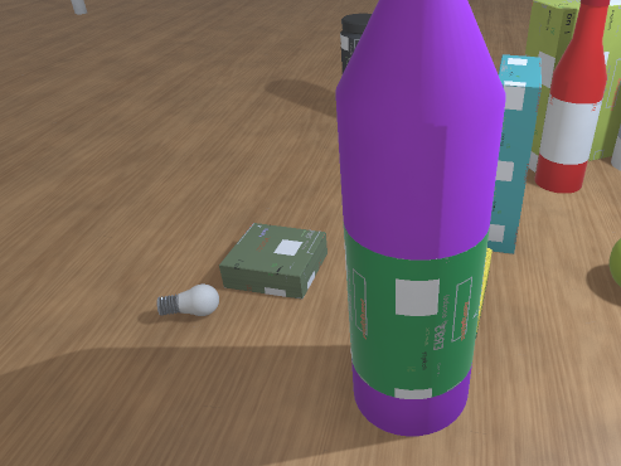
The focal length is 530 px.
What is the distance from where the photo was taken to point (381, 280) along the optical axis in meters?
0.297

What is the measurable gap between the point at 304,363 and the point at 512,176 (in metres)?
0.253

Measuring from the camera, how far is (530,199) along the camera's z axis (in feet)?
2.001

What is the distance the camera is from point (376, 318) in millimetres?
316

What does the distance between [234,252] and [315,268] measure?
0.249 feet

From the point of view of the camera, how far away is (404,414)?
0.354m

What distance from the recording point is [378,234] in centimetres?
28.1

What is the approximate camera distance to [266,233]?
21.42 inches

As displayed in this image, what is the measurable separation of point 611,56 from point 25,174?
74.4cm

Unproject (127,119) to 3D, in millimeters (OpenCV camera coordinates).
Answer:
(-274, -174, 892)

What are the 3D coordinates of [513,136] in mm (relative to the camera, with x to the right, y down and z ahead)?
(181, -87, 458)

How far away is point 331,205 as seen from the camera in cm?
63.2

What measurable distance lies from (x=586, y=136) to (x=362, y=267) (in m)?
0.416

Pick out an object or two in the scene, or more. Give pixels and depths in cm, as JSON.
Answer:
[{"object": "bottle", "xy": [576, 97], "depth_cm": 55.0}, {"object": "box", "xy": [275, 261], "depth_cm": 50.5}, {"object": "bulb", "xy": [190, 301], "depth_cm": 47.9}]

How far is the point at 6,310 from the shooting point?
52.7 centimetres
